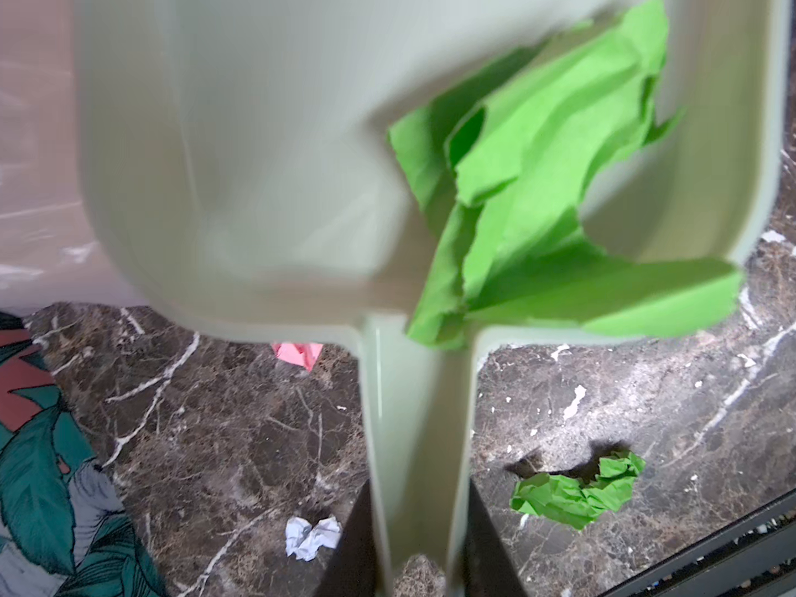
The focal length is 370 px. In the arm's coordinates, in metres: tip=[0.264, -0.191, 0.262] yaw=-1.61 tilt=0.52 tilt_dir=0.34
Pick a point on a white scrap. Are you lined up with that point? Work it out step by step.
White scrap: pixel (304, 538)
Going straight down, the gripper lands at: (472, 348)
Offset right in the picture ≈ -0.159 m
Offset up in the picture ≈ -0.170 m
Picture right, in the arm's axes = (cos(yaw), sin(yaw)) = (cos(-1.61), sin(-1.61)) = (-0.039, -0.999)
Picture up, in the arm's axes = (-sin(yaw), cos(yaw)) = (0.999, -0.039)
Move = offset right × picture right + offset up × picture up = -0.159 × (-0.039, -0.999) + (-0.170) × (0.999, -0.039) = (-0.164, 0.165) m
Goal = tip + move = (0.264, -0.191) + (-0.164, 0.165) = (0.100, -0.026) m
Distance to move = √((-0.164)² + 0.165²) = 0.233 m
Lined up (within 0.02 m)? 0.233 ≥ 0.02, so no
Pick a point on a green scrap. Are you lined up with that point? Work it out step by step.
Green scrap: pixel (555, 496)
Going straight down, the gripper lands at: (472, 348)
Offset right in the picture ≈ 0.069 m
Offset up in the picture ≈ -0.113 m
Picture right, in the arm's axes = (cos(yaw), sin(yaw)) = (cos(-1.61), sin(-1.61)) = (-0.039, -0.999)
Picture up, in the arm's axes = (-sin(yaw), cos(yaw)) = (0.999, -0.039)
Move = offset right × picture right + offset up × picture up = 0.069 × (-0.039, -0.999) + (-0.113) × (0.999, -0.039) = (-0.116, -0.065) m
Goal = tip + move = (0.264, -0.191) + (-0.116, -0.065) = (0.148, -0.256) m
Distance to move = √((-0.116)² + (-0.065)²) = 0.133 m
Lined up (within 0.02 m)? 0.133 ≥ 0.02, so no
